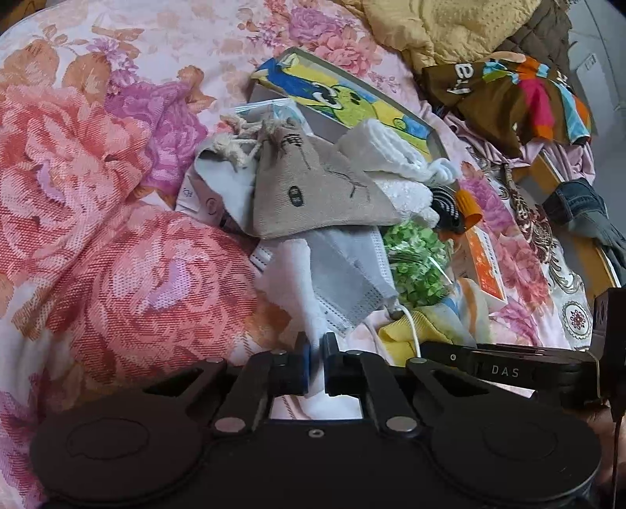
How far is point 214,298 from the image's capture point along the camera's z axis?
172 mm

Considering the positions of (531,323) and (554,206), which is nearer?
(531,323)

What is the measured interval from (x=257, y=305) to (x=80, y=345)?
0.11 metres

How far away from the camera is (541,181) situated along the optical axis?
55.2cm

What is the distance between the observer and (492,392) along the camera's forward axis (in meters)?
0.07

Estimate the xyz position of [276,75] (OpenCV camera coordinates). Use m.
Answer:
(-0.065, -0.306, 0.385)

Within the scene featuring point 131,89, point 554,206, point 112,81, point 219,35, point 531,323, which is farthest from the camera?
point 554,206

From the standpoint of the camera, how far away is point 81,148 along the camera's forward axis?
0.429 feet

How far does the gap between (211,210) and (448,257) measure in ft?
0.81

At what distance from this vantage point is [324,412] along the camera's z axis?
165 millimetres

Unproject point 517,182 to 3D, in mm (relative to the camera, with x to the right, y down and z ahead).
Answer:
(538, -235, 626)

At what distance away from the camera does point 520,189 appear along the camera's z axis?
1.844 feet

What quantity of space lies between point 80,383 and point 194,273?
0.321ft

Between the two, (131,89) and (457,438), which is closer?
(457,438)

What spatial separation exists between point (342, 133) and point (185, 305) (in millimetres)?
304

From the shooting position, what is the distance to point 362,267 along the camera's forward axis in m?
0.19

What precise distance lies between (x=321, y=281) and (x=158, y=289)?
0.331 feet

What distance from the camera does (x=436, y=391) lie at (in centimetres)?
7.1

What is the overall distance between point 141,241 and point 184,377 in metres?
0.11

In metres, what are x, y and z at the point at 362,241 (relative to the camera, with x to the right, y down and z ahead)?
(0.034, -0.021, 0.218)

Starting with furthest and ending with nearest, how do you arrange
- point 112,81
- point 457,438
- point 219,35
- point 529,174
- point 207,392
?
point 529,174
point 219,35
point 112,81
point 207,392
point 457,438

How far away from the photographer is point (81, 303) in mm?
114

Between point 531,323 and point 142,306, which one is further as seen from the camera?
point 531,323
